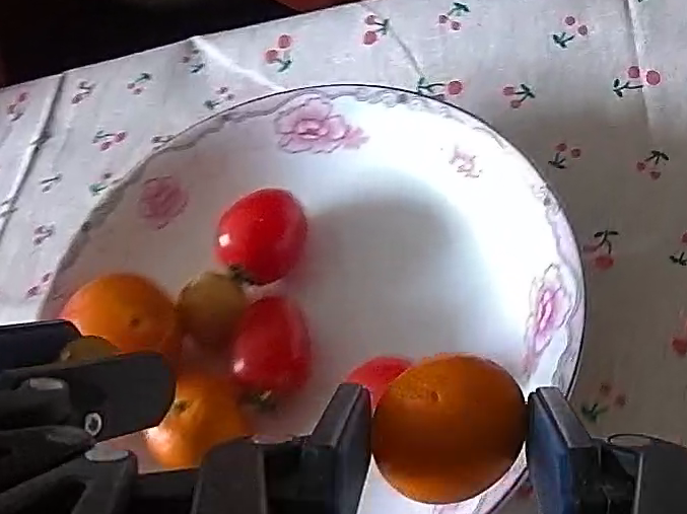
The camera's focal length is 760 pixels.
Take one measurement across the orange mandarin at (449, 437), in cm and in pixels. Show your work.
Actual size ≈ 2.9 cm
Edge pixels: (449, 353), (449, 504)
Size in the image = 504 - 353 = 151 px
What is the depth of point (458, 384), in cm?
13.6
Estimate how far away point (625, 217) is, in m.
0.261
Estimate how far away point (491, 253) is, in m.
0.244
